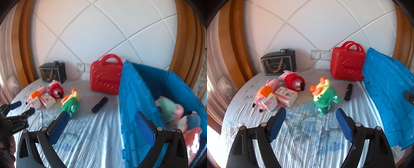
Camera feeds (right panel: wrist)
Input: Depth check: which is nearer the camera, the black cylinder at [348, 91] or the black gift box at [279, 63]?
Output: black cylinder
Input: Kindly provide the distance between the red carry case at [347, 64] and the socket at [322, 54]. (in millimeters) Number only.
Output: 223
Input: Estimate the camera's range to the red dress at [293, 81]. (in millimeters) Number only.
Output: 428
Input: The socket at [322, 54] is how far from the camera (millimeters)? Number only.
Output: 584
